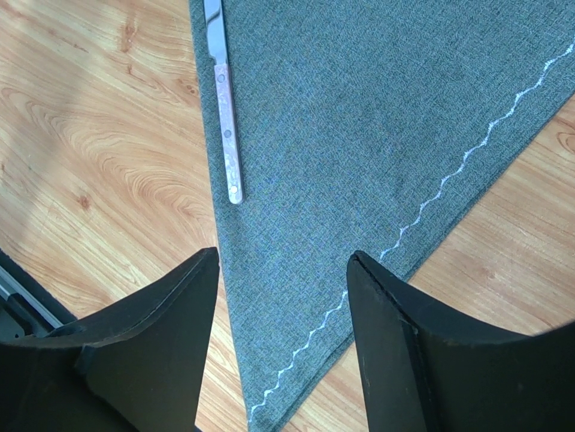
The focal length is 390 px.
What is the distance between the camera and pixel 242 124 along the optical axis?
322 millimetres

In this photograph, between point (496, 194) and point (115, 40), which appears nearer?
point (496, 194)

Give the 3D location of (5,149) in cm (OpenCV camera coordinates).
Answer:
(-32.3, -7.6, 43.2)

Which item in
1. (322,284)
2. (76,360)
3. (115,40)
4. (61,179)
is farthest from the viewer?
(61,179)

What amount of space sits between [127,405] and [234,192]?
25.9cm

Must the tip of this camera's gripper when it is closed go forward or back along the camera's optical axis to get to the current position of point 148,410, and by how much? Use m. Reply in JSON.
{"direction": "back", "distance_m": 0.073}

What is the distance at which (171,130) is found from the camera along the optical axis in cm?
34.8

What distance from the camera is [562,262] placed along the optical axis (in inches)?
9.75

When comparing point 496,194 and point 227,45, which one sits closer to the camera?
point 496,194

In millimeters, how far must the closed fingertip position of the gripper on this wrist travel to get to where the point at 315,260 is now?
159

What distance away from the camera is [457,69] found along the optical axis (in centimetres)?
26.0

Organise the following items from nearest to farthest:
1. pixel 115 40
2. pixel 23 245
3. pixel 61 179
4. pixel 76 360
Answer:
pixel 76 360, pixel 115 40, pixel 61 179, pixel 23 245

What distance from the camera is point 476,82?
25.7 cm

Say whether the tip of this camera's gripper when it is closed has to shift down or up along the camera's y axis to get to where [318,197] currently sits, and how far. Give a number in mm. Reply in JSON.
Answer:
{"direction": "up", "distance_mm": 31}

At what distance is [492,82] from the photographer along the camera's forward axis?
0.253m

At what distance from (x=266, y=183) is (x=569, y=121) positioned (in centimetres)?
21.1

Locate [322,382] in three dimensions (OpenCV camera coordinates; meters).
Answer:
(0.028, 0.135, 0.313)

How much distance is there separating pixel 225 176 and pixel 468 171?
0.187 metres

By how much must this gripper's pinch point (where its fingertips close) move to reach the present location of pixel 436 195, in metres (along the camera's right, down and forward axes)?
(0.106, -0.030, 0.118)

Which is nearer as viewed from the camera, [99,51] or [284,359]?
[284,359]

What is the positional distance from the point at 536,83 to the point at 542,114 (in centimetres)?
2.0

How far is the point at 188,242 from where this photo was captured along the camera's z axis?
0.350m

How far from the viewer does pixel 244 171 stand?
32.3cm

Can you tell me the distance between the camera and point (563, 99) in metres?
0.238

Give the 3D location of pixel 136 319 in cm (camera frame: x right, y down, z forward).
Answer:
(-3.2, 2.2, 8.1)

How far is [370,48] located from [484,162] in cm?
11.4

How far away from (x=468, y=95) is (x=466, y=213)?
0.080 meters
